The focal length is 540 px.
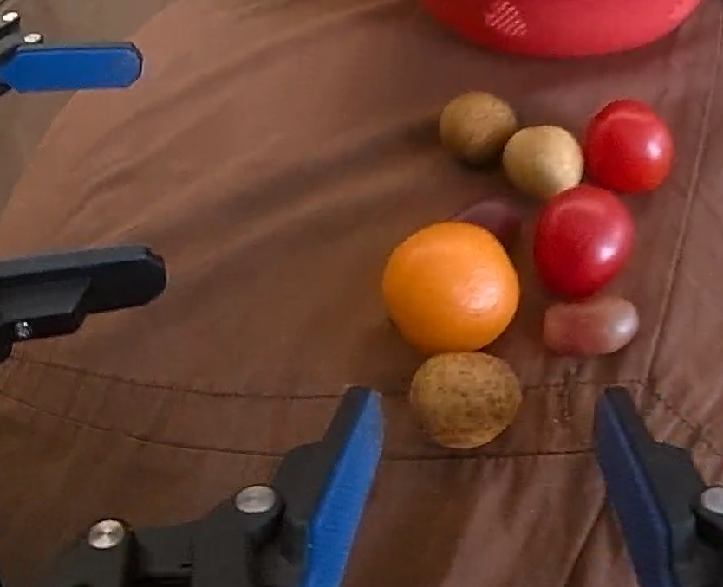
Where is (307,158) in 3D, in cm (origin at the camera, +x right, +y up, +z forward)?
(-2.3, 5.4, 21.2)

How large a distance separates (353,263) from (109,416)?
4.11 inches

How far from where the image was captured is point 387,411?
0.146m

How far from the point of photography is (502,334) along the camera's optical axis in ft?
0.482

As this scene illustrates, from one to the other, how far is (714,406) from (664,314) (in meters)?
0.031

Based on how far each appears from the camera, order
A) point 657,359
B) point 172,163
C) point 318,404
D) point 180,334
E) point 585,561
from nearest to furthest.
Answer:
point 585,561
point 657,359
point 318,404
point 180,334
point 172,163

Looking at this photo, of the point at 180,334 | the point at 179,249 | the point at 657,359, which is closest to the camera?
the point at 657,359

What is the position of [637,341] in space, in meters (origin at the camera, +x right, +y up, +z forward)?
(0.076, -0.014, 0.132)

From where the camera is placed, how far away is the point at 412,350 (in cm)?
15.3

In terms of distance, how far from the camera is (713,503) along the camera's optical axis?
0.212ft

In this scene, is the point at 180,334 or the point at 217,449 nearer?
the point at 217,449

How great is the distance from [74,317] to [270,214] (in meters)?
0.101

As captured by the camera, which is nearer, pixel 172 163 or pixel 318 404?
pixel 318 404

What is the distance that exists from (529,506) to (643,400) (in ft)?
0.136

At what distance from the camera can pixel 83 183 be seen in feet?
0.860

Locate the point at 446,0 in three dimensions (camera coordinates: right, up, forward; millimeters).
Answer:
(30, 120, 192)

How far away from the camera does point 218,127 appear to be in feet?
0.808

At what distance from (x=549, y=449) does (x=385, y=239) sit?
0.288 feet

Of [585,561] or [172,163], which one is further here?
[172,163]

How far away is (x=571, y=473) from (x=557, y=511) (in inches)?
0.41

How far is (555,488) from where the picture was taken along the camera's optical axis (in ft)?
0.390

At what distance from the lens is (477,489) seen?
0.125 m

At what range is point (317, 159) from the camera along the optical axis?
21.0 centimetres
